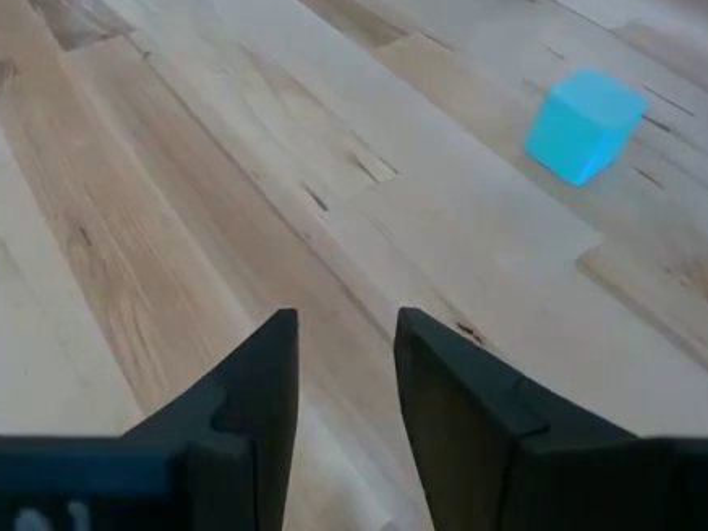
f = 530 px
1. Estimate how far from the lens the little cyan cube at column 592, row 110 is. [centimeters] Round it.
~20 cm
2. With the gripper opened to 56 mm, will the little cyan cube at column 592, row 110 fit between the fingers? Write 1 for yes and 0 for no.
1
